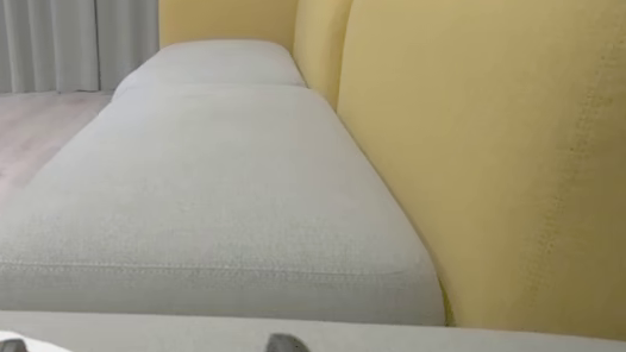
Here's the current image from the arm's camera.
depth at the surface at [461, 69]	79.4 cm.
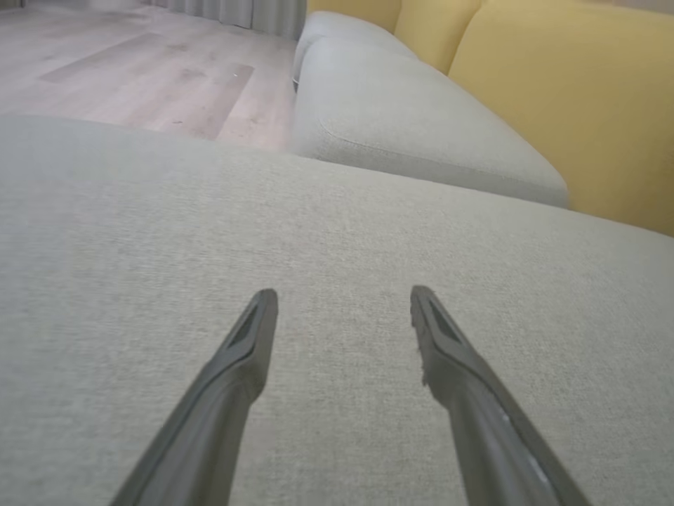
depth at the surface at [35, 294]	17.8 cm.
